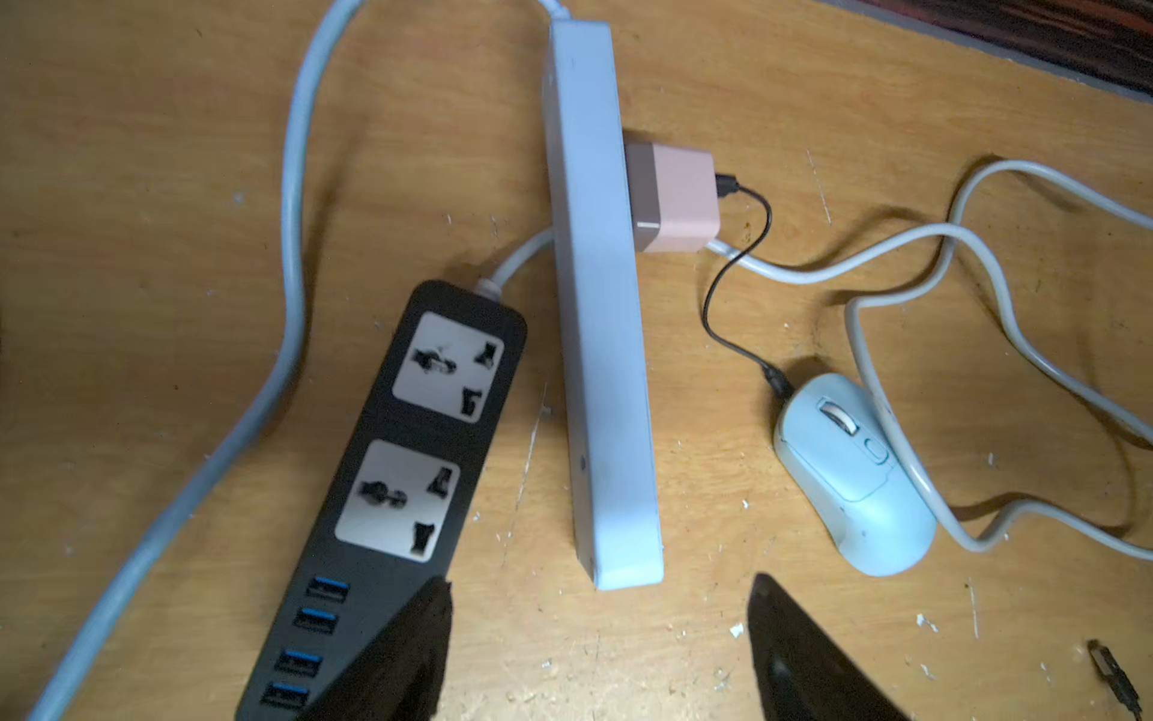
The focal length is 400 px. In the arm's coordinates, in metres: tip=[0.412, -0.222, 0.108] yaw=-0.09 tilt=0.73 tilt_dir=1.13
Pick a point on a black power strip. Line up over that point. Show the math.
Black power strip: at (390, 521)
Spot straight below the gripper: (531, 526)
Offset right in the picture ≈ -0.055 m
Offset up in the picture ≈ 0.008 m
Picture right, in the arm's axes = (cos(yaw), sin(yaw)) = (cos(-0.09), sin(-0.09)) = (0.996, -0.090)
Picture up, in the arm's axes = (-sin(yaw), cos(yaw)) = (0.090, 0.996)
Move = offset right × picture right + offset up × picture up = -0.055 × (0.996, -0.090) + 0.008 × (0.090, 0.996) = (-0.054, 0.013) m
New position = tip + move = (0.412, -0.222) + (-0.054, 0.013) = (0.358, -0.209) m
Length of the move = √((-0.054)² + 0.013²) = 0.056 m
Lined up before the move (within 0.02 m)? 0.056 ≥ 0.02, so no
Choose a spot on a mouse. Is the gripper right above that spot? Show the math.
Mouse: at (830, 441)
Spot straight below the gripper: (531, 526)
Offset right in the picture ≈ 0.143 m
Offset up in the picture ≈ 0.035 m
Picture right, in the arm's axes = (cos(yaw), sin(yaw)) = (cos(-0.09), sin(-0.09)) = (0.996, -0.090)
Picture up, in the arm's axes = (-sin(yaw), cos(yaw)) = (0.090, 0.996)
Move = offset right × picture right + offset up × picture up = 0.143 × (0.996, -0.090) + 0.035 × (0.090, 0.996) = (0.146, 0.022) m
New position = tip + move = (0.412, -0.222) + (0.146, 0.022) = (0.558, -0.200) m
Length of the move = √(0.146² + 0.022²) = 0.148 m
Lined up (within 0.02 m)? 0.148 ≥ 0.02, so no
